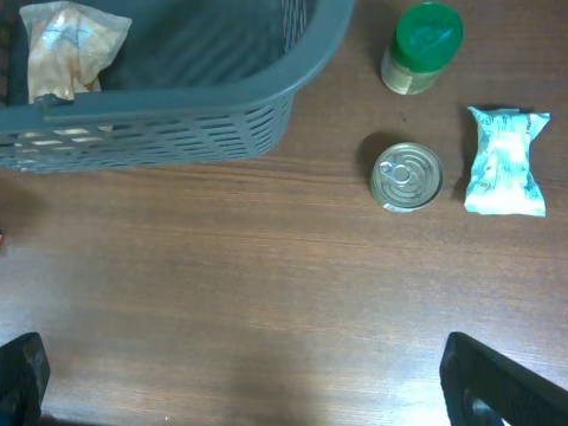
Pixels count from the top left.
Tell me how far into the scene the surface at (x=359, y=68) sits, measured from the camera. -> 494 millimetres
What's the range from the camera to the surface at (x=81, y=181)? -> 488 millimetres
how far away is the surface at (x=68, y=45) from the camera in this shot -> 456 millimetres
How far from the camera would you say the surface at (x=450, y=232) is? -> 466 millimetres
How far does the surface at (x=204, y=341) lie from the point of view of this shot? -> 460 millimetres
